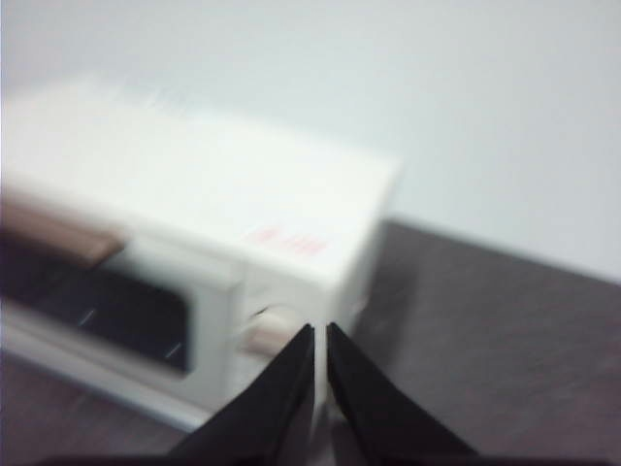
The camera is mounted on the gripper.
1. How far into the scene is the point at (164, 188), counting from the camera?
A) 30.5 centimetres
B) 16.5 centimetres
A)
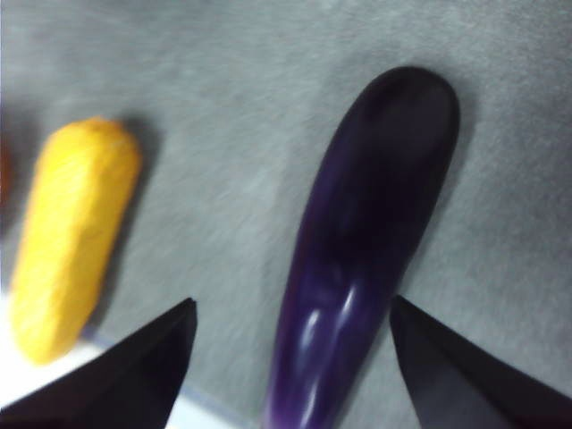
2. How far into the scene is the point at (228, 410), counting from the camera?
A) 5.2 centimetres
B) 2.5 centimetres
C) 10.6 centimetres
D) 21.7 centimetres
D)
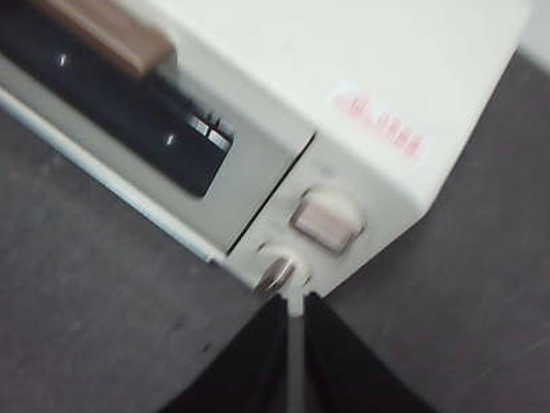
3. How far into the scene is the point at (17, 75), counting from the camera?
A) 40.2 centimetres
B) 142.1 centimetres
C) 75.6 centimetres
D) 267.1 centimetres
A)
